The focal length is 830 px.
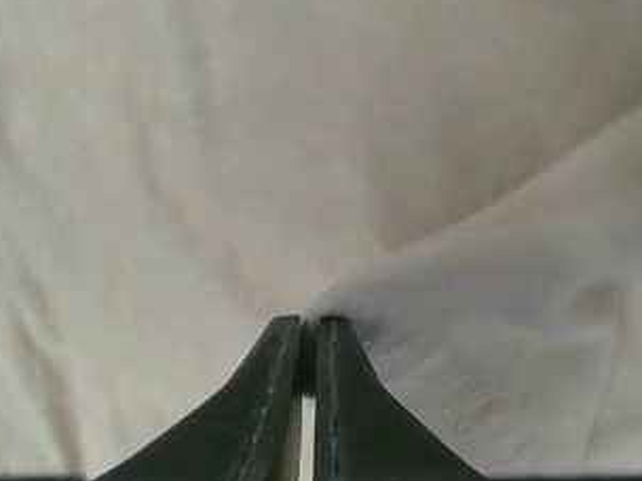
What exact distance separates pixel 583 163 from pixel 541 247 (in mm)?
20

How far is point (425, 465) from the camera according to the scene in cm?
8.5

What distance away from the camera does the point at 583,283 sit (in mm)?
173

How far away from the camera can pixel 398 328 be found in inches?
7.51

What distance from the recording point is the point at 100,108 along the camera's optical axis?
0.197m

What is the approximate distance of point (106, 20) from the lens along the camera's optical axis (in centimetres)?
18.3

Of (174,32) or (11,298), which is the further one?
(11,298)

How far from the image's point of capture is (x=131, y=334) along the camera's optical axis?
0.233m

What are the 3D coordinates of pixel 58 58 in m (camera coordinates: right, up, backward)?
(-0.061, 0.042, -0.193)

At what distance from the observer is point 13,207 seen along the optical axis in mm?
223

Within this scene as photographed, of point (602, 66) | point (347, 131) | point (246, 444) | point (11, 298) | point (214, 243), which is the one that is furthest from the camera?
point (11, 298)

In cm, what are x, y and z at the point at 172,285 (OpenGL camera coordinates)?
(-3.9, -1.2, -21.8)

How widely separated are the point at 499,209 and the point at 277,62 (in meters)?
0.056

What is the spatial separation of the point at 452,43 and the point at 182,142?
69 millimetres

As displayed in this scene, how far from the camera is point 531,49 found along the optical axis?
0.510ft

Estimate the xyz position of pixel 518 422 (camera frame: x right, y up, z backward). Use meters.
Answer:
(0.047, -0.044, -0.198)

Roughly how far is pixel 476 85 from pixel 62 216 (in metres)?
0.116

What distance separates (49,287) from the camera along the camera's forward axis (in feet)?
0.766

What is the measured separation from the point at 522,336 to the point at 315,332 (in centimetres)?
5.9

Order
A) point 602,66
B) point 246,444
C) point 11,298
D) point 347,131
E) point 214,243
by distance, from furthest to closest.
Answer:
point 11,298 > point 214,243 > point 347,131 > point 602,66 > point 246,444

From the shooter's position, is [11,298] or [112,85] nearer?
[112,85]

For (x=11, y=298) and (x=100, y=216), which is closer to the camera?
(x=100, y=216)

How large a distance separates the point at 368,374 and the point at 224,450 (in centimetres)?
3.2
